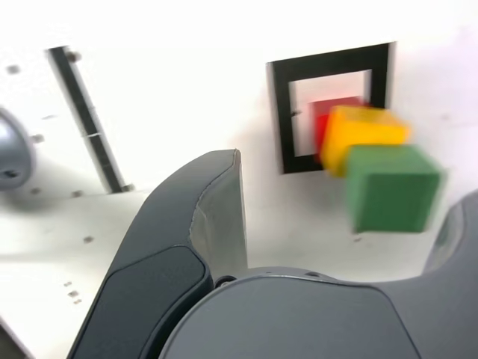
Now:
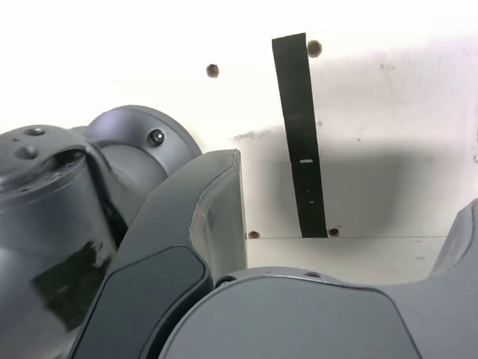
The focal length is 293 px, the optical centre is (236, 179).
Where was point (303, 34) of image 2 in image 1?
[63, 47]
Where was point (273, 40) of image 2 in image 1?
[45, 50]
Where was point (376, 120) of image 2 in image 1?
[125, 105]
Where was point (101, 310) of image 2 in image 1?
on the gripper
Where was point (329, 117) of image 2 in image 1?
[96, 104]
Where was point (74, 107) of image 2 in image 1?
out of view
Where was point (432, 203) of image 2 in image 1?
[179, 162]
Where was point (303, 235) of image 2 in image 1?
[108, 192]
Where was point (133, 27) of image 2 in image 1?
out of view
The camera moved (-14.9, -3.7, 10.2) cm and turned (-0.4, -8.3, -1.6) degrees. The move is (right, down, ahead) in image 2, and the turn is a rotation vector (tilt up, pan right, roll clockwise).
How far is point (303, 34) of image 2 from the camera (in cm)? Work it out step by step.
In image 1: (63, 47)
Lens distortion: small
Corrected for the turn = (63, 47) rotated by (0.4, 8.3, 1.6) degrees = (119, 50)
Disparity in x = 119 - 303 = -184 px
Pixels from centre = 119 - 236 = -117 px
Depth = (focal length * move right - pixels from centre * move ahead) / disparity = (293 * (-14.9) - (-117) * 10.2) / (-184) = (-4365.7 - (-1193.4)) / (-184) = -3172.3 / (-184) = 17.2 cm
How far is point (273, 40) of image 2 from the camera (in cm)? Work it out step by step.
In image 1: (45, 50)
Lens distortion: small
Corrected for the turn = (45, 50) rotated by (0.4, 8.3, 1.6) degrees = (103, 53)
Disparity in x = 103 - 273 = -170 px
Pixels from centre = 103 - 236 = -133 px
Depth = (focal length * move right - pixels from centre * move ahead) / disparity = (293 * (-14.9) - (-133) * 10.2) / (-170) = (-4365.7 - (-1356.6)) / (-170) = -3009.1 / (-170) = 17.7 cm
